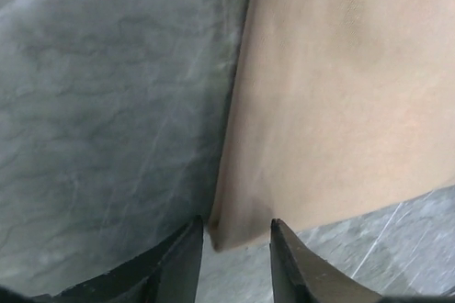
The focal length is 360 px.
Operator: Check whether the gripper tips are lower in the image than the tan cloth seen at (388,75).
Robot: Yes.
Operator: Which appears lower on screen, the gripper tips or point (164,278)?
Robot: Point (164,278).
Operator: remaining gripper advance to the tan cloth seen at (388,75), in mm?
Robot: 59 millimetres.
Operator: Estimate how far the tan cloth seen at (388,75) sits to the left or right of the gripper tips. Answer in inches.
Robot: Right: 2.7 inches.
